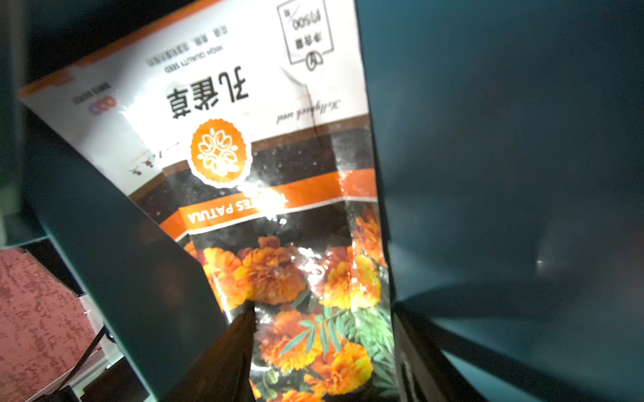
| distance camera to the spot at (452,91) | 5.5 cm |
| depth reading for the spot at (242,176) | 7.5 cm |
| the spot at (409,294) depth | 8.1 cm |
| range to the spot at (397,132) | 6.5 cm |
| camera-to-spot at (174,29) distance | 6.5 cm |
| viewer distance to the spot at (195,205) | 8.0 cm |
